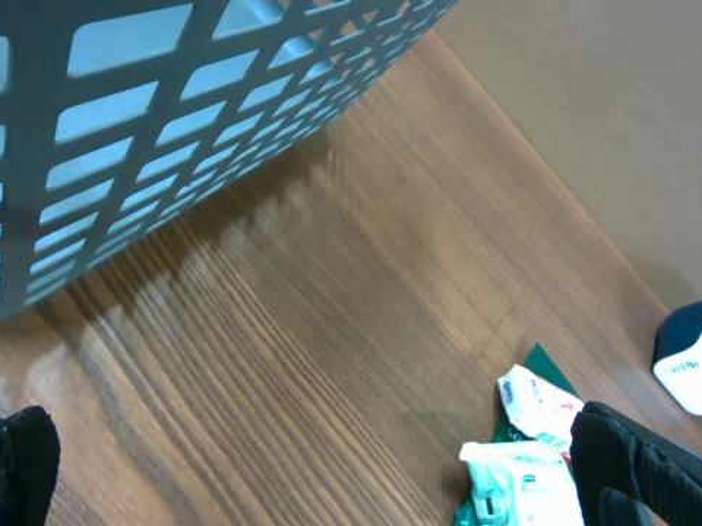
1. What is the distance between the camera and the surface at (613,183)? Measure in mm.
about 644 millimetres
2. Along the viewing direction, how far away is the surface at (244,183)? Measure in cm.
about 35.7 centimetres
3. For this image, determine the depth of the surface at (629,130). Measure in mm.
about 605 millimetres
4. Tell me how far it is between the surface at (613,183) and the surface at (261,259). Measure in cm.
about 52.5 centimetres
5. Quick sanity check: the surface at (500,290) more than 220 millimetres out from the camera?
yes
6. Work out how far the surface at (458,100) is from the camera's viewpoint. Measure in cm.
about 60.5 centimetres
